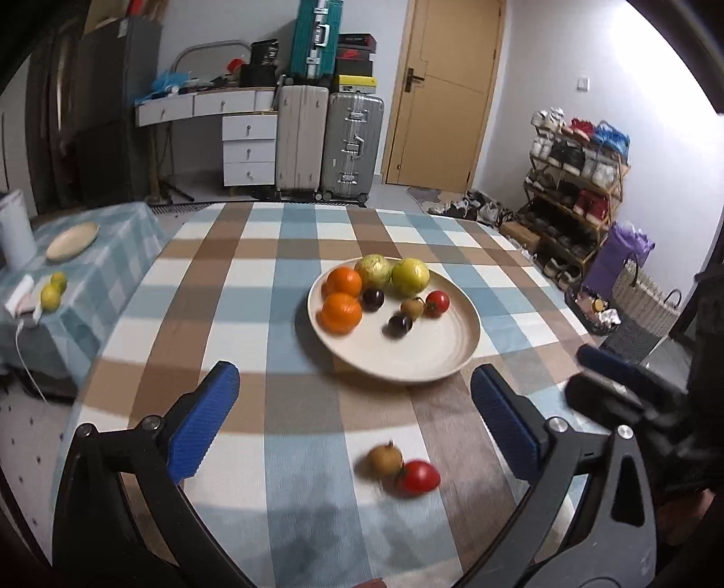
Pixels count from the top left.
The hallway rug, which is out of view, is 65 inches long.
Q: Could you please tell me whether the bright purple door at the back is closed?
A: It's closed, but it's tan, not purple.
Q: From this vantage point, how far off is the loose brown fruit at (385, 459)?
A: 19.4 centimeters
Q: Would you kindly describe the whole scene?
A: A table with a blue, brown and white checkered cloth fills the middle of the view, with a plate of colorful round fruit on it and two more pieces lying on the cloth. Dark gripper fingers with blue pads reach in from the bottom. Behind the table are a white desk, suitcases, a closed door and a rack full of shoes.
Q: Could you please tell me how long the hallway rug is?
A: The hallway rug is 65 inches long.
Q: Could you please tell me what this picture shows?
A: The picture shows a gripper reaching over a checkered table that holds a plate of assorted fruit, with a few household items in the room behind it.
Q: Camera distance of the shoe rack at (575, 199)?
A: 135.4 centimeters
